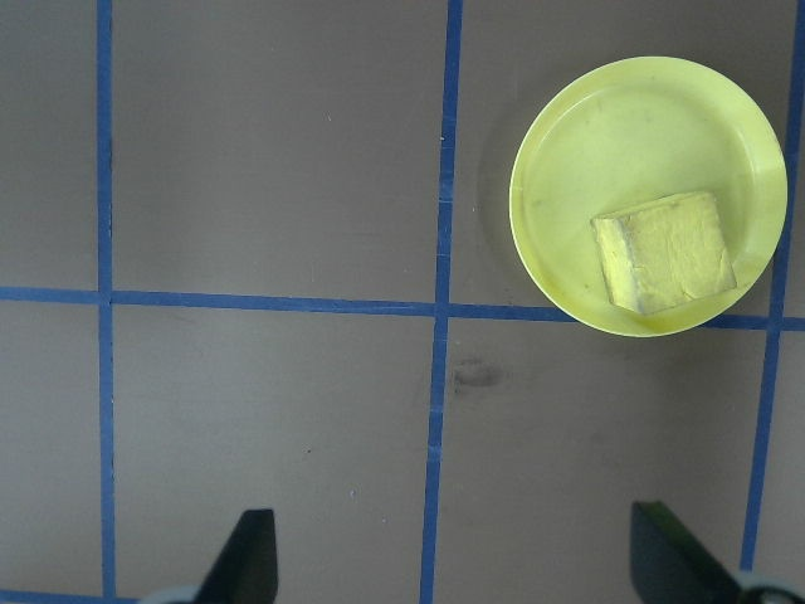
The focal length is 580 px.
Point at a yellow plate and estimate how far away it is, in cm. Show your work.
Location: (647, 128)
Edge pixels: (648, 57), (648, 335)
Span in the image = 335 - 57 = 278 px
Actual span ~ 18.4 cm
Distance = focal length * actual span / span in the image = 580 * 18.4 / 278 = 38.4 cm
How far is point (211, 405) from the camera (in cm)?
42.7
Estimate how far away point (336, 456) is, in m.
0.429
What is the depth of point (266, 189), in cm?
40.9
